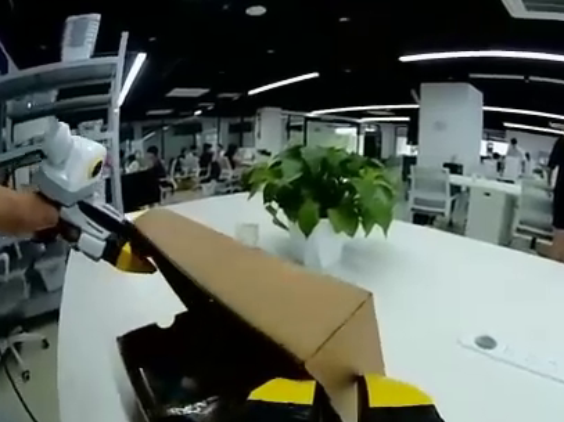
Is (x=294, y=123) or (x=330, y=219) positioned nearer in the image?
(x=330, y=219)

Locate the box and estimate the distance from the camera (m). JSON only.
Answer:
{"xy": [144, 386], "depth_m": 0.273}

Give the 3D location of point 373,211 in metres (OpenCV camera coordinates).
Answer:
(0.206, -0.001, 0.640)

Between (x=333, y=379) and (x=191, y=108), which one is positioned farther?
(x=191, y=108)

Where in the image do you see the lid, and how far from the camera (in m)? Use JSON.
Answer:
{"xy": [255, 289], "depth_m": 0.132}

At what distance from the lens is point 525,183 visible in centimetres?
219.0

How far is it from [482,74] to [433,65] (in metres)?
0.923

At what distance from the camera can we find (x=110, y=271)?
0.718m

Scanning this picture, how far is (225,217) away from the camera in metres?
1.272

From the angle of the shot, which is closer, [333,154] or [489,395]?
[489,395]

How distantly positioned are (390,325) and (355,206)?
0.288 metres

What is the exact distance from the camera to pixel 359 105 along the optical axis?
536.8 centimetres

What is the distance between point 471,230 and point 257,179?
2775 mm

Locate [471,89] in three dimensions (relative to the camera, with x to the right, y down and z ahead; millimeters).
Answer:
(3444, -2448, 4367)

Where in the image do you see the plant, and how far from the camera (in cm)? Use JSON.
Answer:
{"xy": [324, 198], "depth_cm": 63.9}

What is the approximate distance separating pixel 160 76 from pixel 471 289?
214.54 inches

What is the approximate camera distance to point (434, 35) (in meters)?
2.885

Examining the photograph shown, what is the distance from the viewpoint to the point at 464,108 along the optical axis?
4.418 metres

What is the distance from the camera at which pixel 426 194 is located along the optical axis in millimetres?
3026

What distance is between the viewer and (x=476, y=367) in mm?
310
